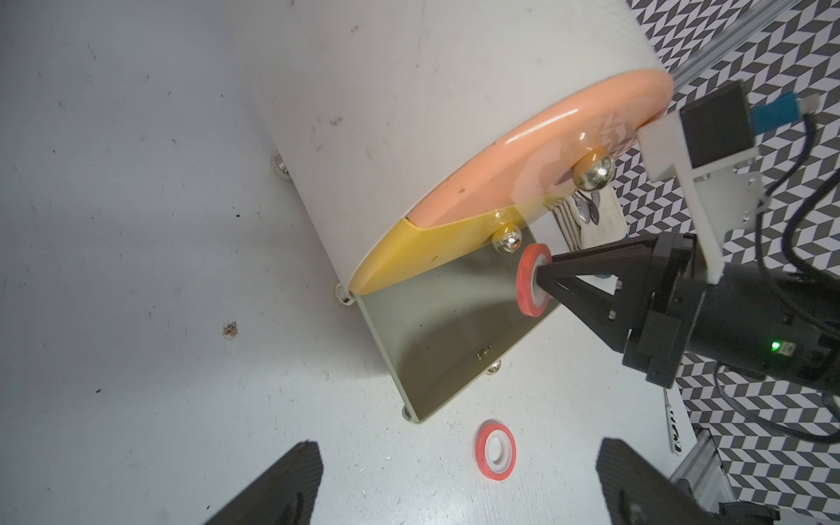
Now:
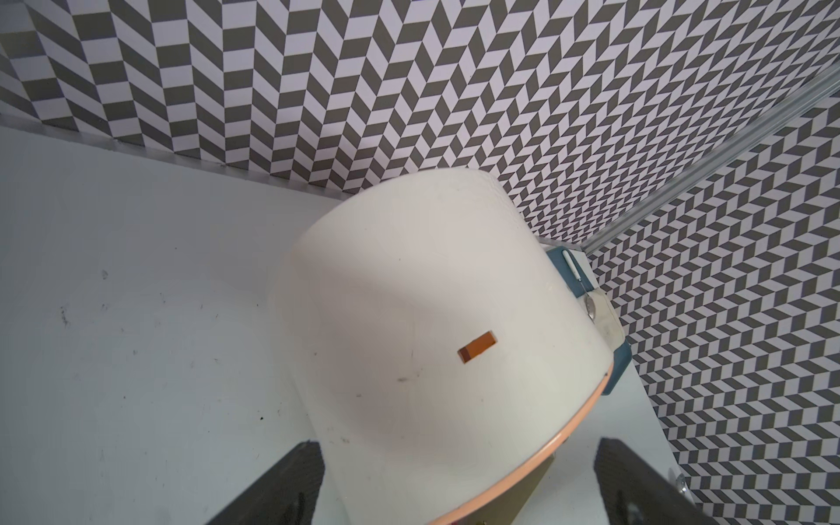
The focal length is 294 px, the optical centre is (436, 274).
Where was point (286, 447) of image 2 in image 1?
[278, 252]
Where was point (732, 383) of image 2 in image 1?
hidden
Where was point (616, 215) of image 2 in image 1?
hidden
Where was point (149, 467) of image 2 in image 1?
[112, 235]
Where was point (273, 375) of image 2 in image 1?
[258, 180]
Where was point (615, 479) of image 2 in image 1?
on the gripper
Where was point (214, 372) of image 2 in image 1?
[184, 159]
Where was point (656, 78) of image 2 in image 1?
out of view
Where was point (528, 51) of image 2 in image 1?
out of view
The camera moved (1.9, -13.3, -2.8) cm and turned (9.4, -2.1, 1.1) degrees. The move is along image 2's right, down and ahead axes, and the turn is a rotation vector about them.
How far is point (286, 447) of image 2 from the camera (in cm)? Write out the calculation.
Same point in image 1: (278, 252)
Lens distortion: small, but non-square pixels can throw off triangulation
Depth by eye ≈ 28.9 cm
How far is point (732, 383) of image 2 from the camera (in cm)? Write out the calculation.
Same point in image 1: hidden, so can't triangulate
Depth by eye ≈ 62.2 cm
